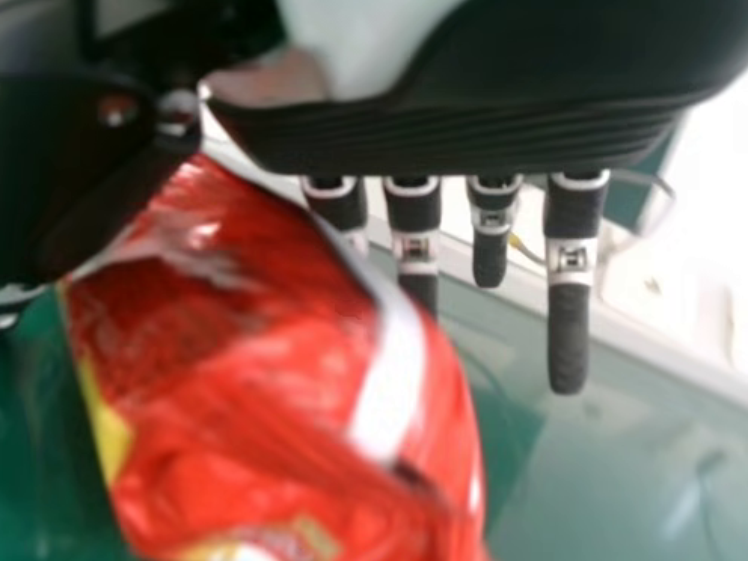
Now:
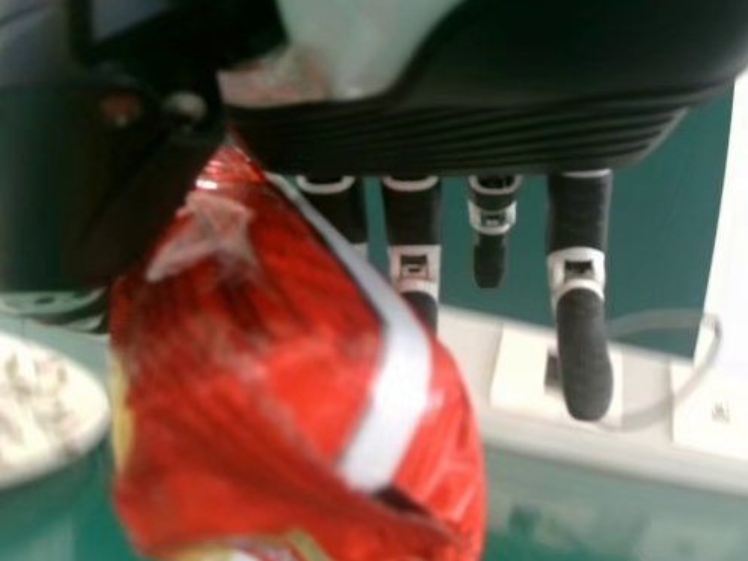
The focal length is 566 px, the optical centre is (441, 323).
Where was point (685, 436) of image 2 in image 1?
[614, 297]
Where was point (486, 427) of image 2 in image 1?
hidden
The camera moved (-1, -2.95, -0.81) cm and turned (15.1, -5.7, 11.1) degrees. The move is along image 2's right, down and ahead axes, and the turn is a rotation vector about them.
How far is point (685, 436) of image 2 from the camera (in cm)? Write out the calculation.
Match in image 1: (614, 297)
Lens distortion: too large to triangulate
Estimated depth ~ 44.2 cm
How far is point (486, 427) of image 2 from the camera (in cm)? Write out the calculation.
Match in image 1: hidden, so can't triangulate
Estimated depth ~ 44.7 cm
